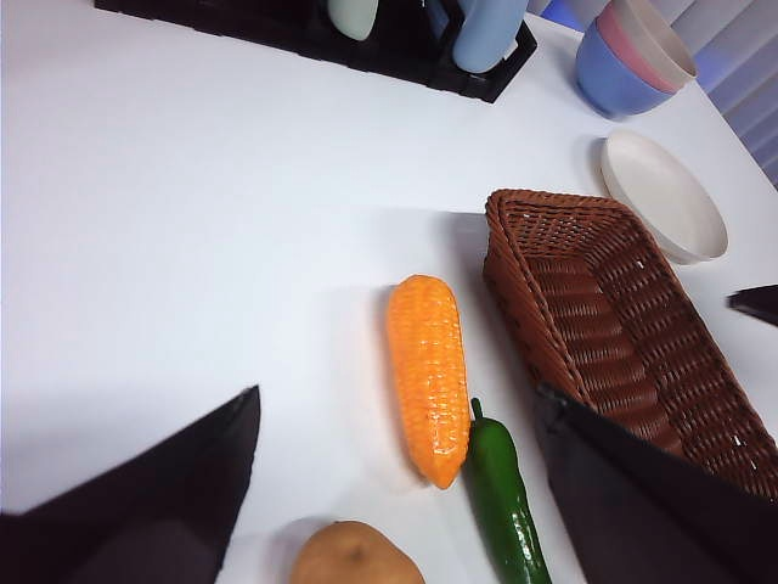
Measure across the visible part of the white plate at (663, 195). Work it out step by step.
Real size ~ 18.6 cm
Edge pixels: (606, 137), (718, 255)
Apparent size = sqrt((718 - 606)**2 + (255 - 137)**2) = 163 px
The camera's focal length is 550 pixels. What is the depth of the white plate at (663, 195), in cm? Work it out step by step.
Distance from the camera = focal length * real size / apparent size = 550 * 18.6 / 163 = 62.8 cm
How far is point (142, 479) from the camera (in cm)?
8.7
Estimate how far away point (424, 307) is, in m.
0.342
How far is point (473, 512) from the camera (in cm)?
33.9
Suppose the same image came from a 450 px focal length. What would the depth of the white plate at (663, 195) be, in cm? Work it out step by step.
Distance from the camera = focal length * real size / apparent size = 450 * 18.6 / 163 = 51.3 cm
